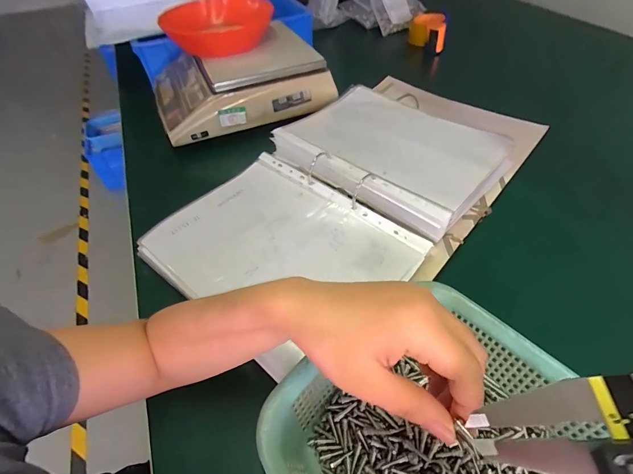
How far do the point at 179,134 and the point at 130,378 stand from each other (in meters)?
0.41

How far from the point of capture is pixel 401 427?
291 millimetres

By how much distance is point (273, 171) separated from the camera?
0.51m

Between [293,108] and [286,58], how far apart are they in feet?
0.28

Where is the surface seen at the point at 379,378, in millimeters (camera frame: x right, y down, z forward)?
(34, 76, 178)

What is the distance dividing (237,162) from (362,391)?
517 millimetres

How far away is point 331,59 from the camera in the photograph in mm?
959

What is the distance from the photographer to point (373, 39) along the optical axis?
0.95 meters

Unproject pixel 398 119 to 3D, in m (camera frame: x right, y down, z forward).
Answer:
(0.142, -0.203, 0.572)

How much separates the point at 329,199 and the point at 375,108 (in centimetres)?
23.7

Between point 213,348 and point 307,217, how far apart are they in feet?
0.79

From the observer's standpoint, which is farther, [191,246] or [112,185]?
[112,185]

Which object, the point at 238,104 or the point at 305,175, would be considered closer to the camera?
the point at 305,175

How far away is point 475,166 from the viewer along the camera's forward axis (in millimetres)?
473

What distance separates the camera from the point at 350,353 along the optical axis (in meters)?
0.18

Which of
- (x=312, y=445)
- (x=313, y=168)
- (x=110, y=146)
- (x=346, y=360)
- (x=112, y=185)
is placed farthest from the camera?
(x=112, y=185)

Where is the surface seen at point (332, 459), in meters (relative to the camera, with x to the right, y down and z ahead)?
(0.014, 0.192, 0.285)

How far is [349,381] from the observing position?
182mm

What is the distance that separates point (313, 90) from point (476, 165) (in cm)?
31.4

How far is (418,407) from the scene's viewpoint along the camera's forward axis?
0.570 ft

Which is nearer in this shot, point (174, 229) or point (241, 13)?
point (174, 229)

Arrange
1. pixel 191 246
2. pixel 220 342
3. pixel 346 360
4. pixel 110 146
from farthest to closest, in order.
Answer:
pixel 110 146, pixel 191 246, pixel 220 342, pixel 346 360

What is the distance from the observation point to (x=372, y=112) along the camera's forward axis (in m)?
0.59
